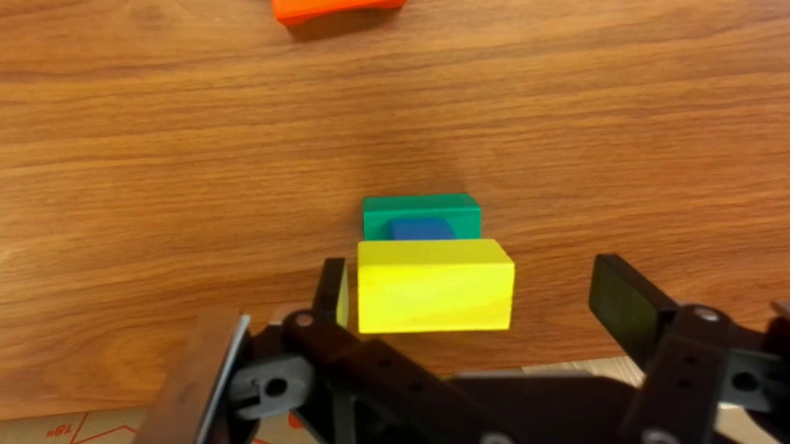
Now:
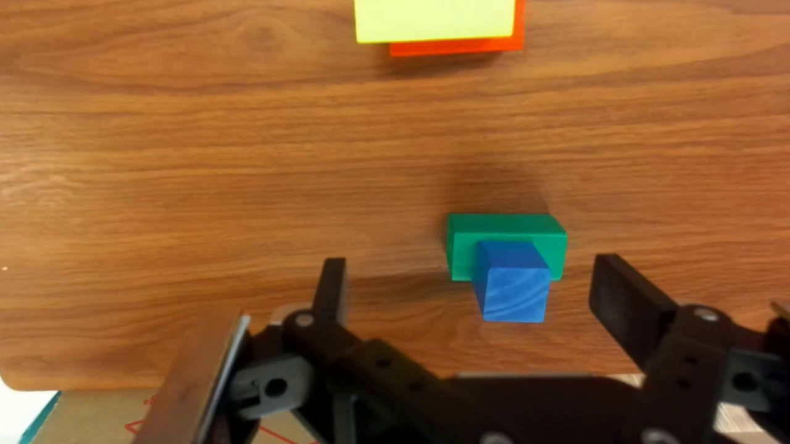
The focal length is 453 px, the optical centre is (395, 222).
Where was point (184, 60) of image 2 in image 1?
[67, 44]
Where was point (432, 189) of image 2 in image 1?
[344, 171]
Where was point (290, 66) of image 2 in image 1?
[182, 47]
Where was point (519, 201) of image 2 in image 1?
[434, 181]
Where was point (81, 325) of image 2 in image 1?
out of view
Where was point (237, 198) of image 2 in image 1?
[135, 192]
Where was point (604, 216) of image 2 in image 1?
[522, 192]
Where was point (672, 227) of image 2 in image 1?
[591, 201]
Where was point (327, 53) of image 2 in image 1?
[220, 32]
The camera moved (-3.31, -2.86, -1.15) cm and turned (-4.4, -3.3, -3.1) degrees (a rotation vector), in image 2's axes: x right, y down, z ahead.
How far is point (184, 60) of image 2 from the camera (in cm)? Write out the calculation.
In image 1: (67, 44)
Lens distortion: small
Corrected for the turn = (67, 44) rotated by (4.4, 3.3, 3.1) degrees = (106, -7)
Disparity in x = 106 - 184 = -78 px
Pixels from centre = 106 - 395 = -289 px
Depth = (focal length · move right - pixels from centre · move ahead) / disparity = (453 · (-3.31) - (-289) · (-1.15)) / (-78) = (-1499.43 - 332.35) / (-78) = -1831.78 / (-78) = 23.5 cm
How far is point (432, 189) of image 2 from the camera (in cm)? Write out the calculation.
In image 1: (344, 171)
Lens distortion: small
Corrected for the turn = (344, 171) rotated by (4.4, 3.3, 3.1) degrees = (374, 134)
Disparity in x = 374 - 432 = -58 px
Pixels from centre = 374 - 395 = -21 px
Depth = (focal length · move right - pixels from centre · move ahead) / disparity = (453 · (-3.31) - (-21) · (-1.15)) / (-58) = (-1499.43 - 24.15) / (-58) = -1523.58 / (-58) = 26.3 cm
